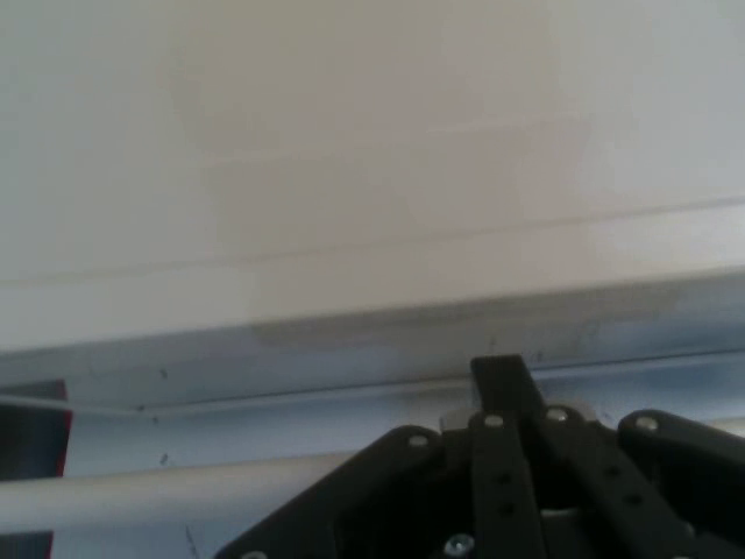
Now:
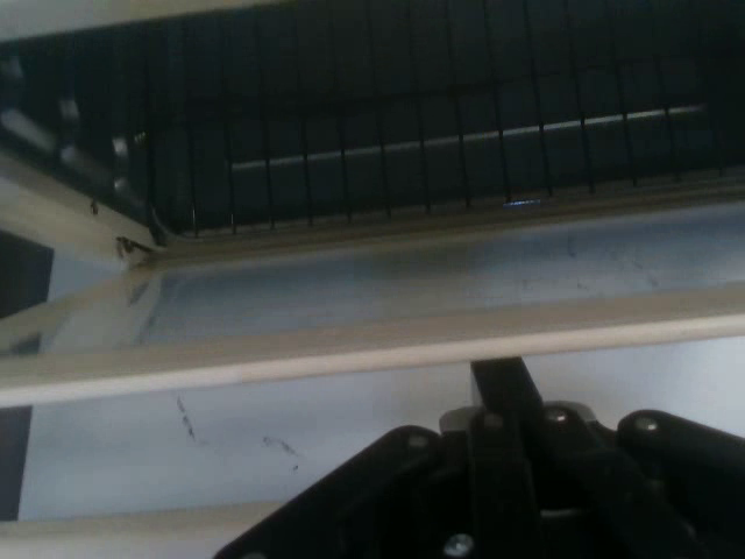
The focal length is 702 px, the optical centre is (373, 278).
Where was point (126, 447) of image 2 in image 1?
out of view
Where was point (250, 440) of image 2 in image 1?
out of view
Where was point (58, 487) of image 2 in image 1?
out of view
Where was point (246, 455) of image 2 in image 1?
out of view
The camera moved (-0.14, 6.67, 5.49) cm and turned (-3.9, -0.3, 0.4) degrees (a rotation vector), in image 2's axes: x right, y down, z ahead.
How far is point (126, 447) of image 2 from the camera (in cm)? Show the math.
Match in image 1: out of view, so can't triangulate
Estimated depth ~ 44.8 cm
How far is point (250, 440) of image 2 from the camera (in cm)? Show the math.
Match in image 1: out of view, so can't triangulate
Estimated depth ~ 44.1 cm
